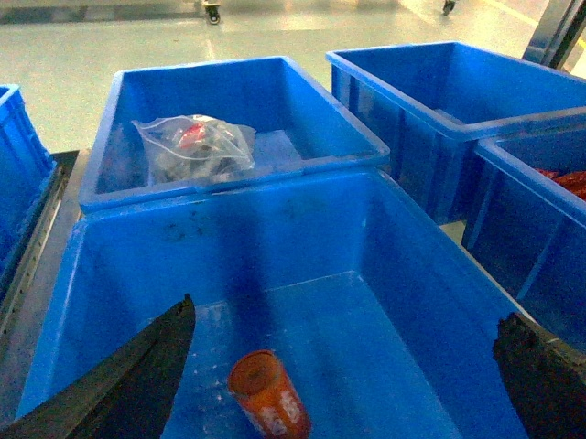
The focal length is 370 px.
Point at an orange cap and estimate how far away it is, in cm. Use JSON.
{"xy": [267, 396], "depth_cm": 27.8}
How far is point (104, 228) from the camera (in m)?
0.35
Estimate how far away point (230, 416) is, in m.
0.36
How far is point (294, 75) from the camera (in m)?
0.71
